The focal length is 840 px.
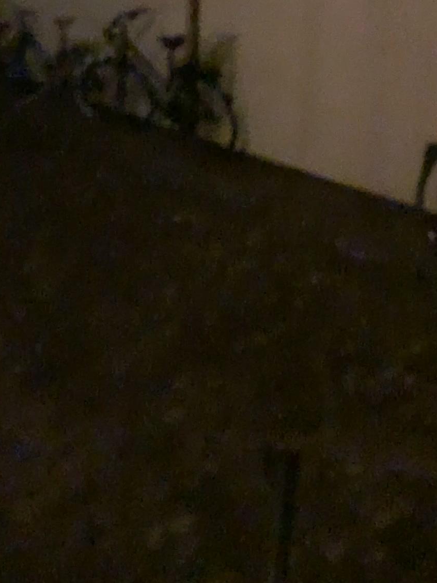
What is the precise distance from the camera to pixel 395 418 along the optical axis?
3.41 metres

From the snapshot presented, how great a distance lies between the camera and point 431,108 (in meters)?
4.92

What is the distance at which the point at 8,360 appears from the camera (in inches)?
152

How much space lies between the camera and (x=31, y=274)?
4.60m

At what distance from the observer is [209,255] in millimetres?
4809

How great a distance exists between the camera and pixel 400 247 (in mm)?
4835

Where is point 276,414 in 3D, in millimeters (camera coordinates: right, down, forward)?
(236, 504, 3490)

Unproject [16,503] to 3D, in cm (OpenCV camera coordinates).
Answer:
(-71, 75, 302)

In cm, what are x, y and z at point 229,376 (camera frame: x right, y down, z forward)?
(5, 37, 376)

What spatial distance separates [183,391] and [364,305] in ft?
3.87

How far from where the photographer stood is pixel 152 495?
10.1ft

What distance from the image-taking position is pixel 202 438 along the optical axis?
336 cm

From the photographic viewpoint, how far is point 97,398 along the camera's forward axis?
11.8 feet

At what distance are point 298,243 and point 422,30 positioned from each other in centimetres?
144
